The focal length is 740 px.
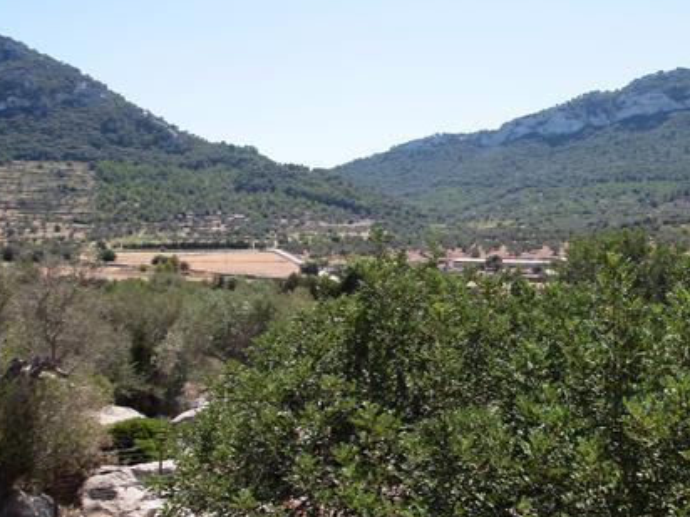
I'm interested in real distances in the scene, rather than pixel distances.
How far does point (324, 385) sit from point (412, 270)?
378 centimetres

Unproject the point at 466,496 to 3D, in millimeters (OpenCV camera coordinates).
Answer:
(1511, 2868, 8759)

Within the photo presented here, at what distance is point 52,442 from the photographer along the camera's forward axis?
28797 mm

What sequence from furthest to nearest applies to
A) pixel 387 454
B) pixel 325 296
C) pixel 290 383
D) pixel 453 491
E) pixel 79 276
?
pixel 79 276
pixel 325 296
pixel 290 383
pixel 387 454
pixel 453 491

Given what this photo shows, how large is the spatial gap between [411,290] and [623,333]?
548cm

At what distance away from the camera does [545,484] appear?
292 inches

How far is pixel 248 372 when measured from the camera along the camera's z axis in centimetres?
1327

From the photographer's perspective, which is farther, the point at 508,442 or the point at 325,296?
the point at 325,296

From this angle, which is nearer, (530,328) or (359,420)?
(359,420)

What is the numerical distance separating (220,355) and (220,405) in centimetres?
3513

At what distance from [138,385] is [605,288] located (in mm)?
38672

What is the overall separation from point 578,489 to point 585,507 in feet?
0.60

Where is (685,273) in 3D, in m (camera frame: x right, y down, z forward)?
(9.55, 0.45, 19.29)

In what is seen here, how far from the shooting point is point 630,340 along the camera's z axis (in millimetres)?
8638

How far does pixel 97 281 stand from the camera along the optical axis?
51133 millimetres

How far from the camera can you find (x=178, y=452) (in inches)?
518

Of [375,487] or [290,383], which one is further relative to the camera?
[290,383]

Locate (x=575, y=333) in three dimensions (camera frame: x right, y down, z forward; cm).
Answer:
(315, 103, 959)

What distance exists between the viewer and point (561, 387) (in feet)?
29.4

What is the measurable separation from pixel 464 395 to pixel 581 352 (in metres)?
3.03

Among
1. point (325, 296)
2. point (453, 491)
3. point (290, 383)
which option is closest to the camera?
point (453, 491)

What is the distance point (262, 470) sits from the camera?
12.1 m

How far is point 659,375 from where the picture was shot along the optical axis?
8032 mm
